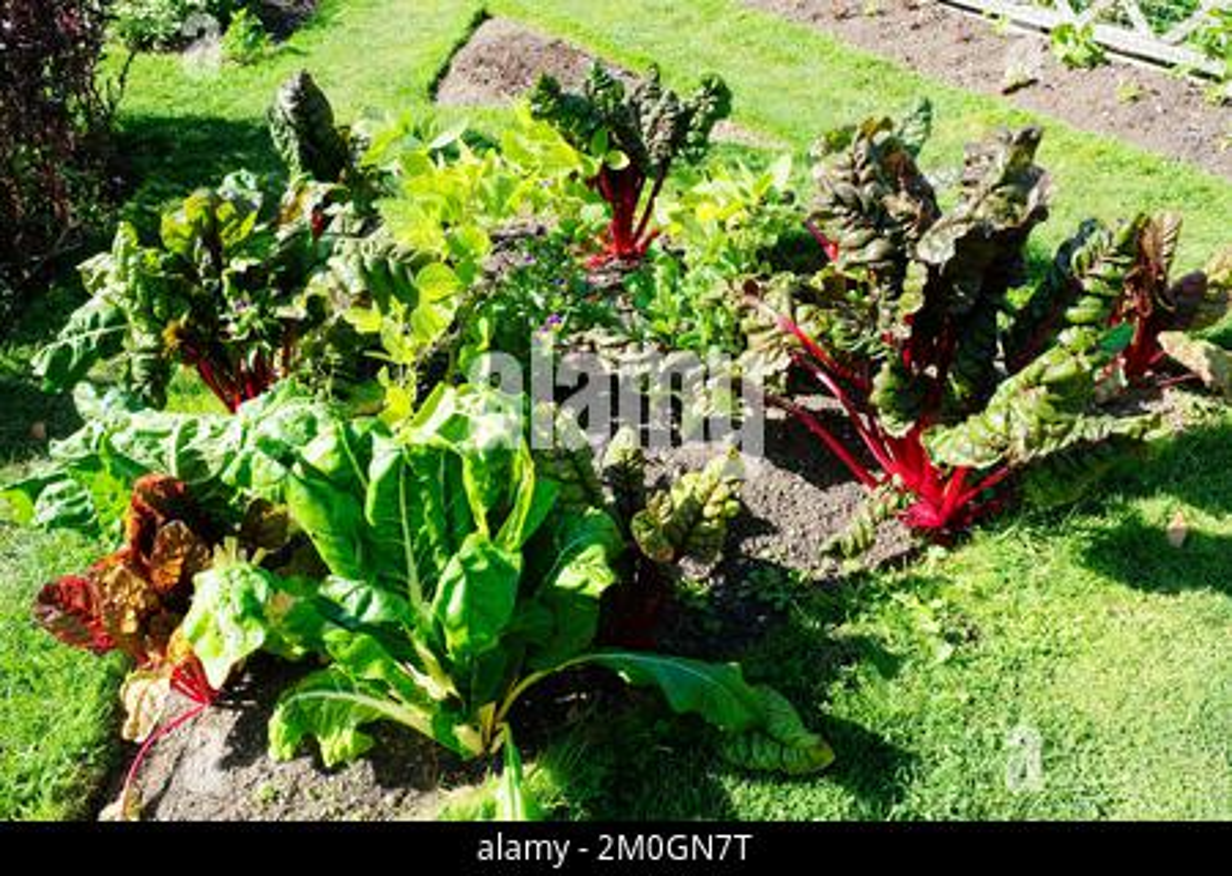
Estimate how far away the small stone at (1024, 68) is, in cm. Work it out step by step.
Endpoints: (1027, 35), (1019, 90)
Actual size ≈ 30.7 cm
Size in the image = √((1027 − 1019)² + (90 − 35)²) = 56 px
Focal length ≈ 1300 px
Distance = focal length × actual size ÷ size in the image = 1300 × 30.7 ÷ 56 = 712.7 cm
